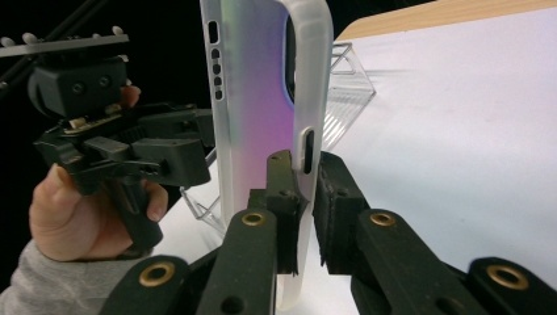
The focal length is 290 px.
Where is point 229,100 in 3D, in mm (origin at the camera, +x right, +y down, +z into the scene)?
(-20, -24, 120)

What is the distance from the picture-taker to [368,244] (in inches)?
2.52

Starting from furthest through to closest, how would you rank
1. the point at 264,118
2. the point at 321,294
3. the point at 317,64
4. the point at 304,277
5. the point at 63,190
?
the point at 304,277, the point at 321,294, the point at 63,190, the point at 264,118, the point at 317,64

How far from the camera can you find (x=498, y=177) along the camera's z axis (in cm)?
20.3

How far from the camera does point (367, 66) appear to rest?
1.346 feet

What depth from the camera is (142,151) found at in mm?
147

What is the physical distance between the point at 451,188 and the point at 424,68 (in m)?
0.170

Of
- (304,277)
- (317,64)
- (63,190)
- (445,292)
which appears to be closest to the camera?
(445,292)

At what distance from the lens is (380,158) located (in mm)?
284

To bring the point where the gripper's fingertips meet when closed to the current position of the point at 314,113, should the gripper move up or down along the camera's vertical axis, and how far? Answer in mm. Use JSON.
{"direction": "up", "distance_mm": 19}

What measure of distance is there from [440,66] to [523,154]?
0.490 ft

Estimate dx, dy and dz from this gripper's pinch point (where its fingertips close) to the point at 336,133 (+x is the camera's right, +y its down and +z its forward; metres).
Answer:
(0.064, -0.036, 0.240)

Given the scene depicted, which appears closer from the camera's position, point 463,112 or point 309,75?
point 309,75

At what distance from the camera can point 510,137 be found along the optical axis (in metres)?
0.217

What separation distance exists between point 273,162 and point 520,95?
252mm

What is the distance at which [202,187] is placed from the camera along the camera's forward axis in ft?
1.588

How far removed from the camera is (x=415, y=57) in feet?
1.158

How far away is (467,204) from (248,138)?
0.173 meters

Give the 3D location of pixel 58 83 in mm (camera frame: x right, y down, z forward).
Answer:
(-133, -45, 172)

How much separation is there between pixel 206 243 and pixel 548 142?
35.7 cm

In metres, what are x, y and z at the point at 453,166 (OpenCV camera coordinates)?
(0.143, 0.007, 0.230)

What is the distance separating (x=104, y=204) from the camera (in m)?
0.211

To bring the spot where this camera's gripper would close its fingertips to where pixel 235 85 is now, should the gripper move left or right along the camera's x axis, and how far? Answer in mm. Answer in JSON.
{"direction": "left", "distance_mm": 26}

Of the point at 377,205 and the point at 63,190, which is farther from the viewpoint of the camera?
the point at 377,205

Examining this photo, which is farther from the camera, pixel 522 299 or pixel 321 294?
pixel 321 294

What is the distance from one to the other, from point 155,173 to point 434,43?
0.356 m

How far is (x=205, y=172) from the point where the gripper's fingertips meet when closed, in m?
0.057
